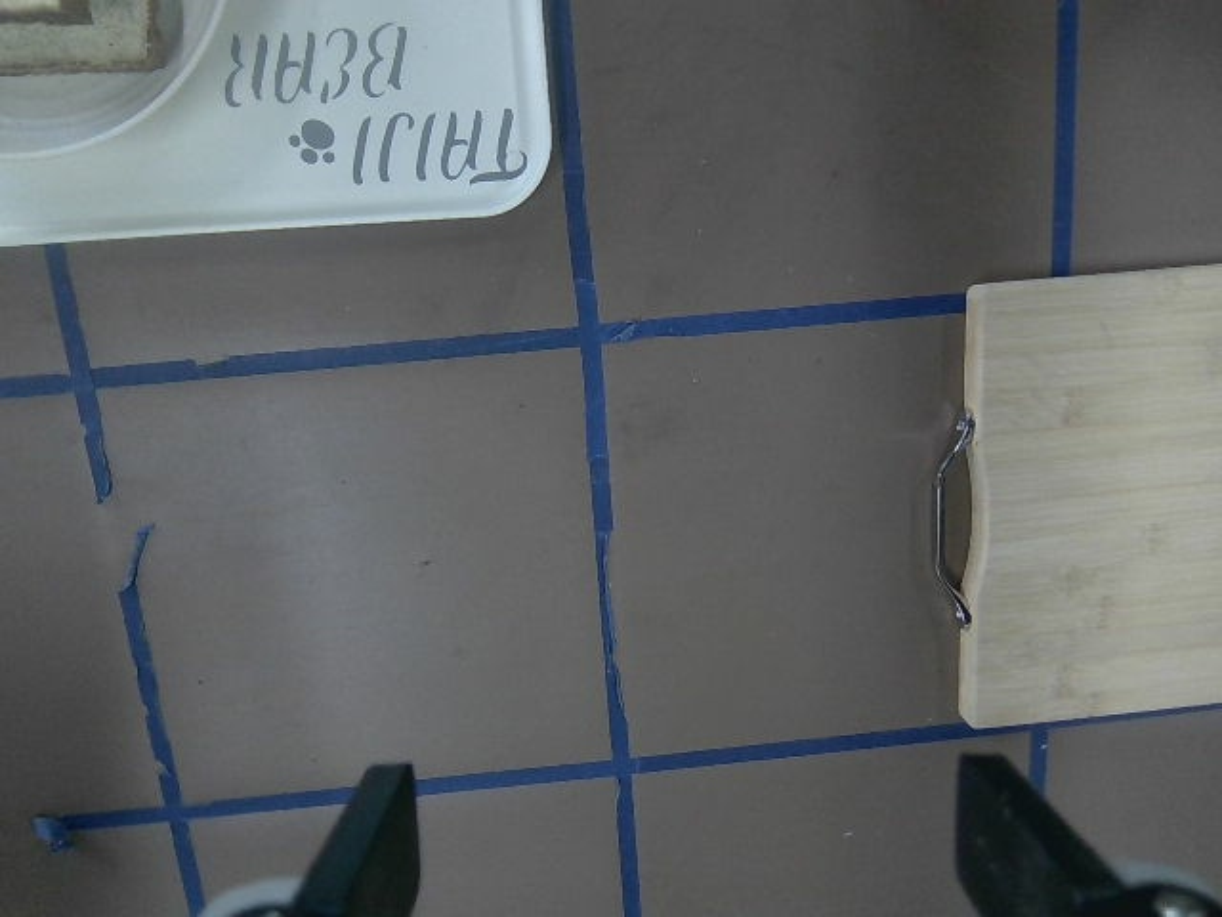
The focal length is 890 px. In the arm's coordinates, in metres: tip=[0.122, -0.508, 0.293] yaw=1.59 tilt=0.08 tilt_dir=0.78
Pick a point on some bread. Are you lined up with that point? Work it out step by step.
Bread: at (121, 39)
Spot straight below the gripper: (605, 474)
Error right in the image ≈ -0.197 m
Error up in the image ≈ 0.196 m
Image right, in the arm's axes = (cos(yaw), sin(yaw)) = (cos(1.59), sin(1.59)) = (-0.019, 1.000)
Image up, in the arm's axes = (-sin(yaw), cos(yaw)) = (-1.000, -0.019)
Move = error right × image right + error up × image up = -0.197 × (-0.019, 1.000) + 0.196 × (-1.000, -0.019) = (-0.192, -0.201) m
Goal = tip + move = (0.122, -0.508) + (-0.192, -0.201) = (-0.070, -0.709) m
Length of the move = √((-0.192)² + (-0.201)²) = 0.278 m
Lined up (within 0.02 m)? 0.278 ≥ 0.02, so no
